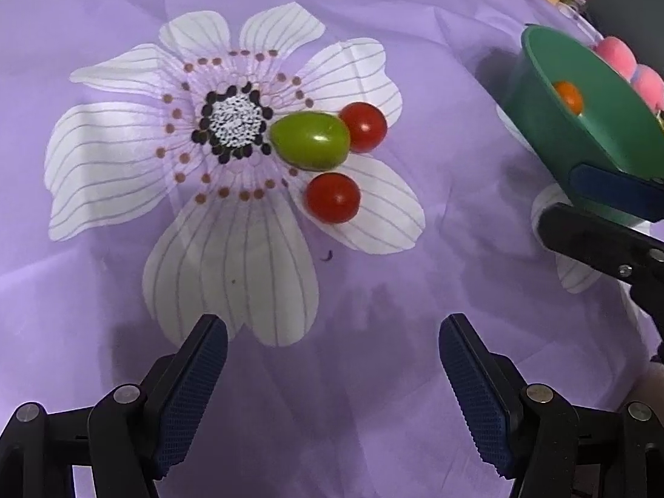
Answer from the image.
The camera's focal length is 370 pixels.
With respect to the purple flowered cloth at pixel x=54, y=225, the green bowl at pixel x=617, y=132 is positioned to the right in the frame.
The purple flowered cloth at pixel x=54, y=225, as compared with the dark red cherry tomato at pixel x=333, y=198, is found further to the left in the image.
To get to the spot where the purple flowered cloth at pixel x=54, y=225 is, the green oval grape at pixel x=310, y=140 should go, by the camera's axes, 119 millimeters to the left, 46 millimeters down and 63 millimeters back.
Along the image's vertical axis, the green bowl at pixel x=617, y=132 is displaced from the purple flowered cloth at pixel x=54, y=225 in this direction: up.
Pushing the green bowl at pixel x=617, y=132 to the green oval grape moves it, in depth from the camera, closer
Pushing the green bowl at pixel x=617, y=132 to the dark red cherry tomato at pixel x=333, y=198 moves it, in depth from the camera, closer
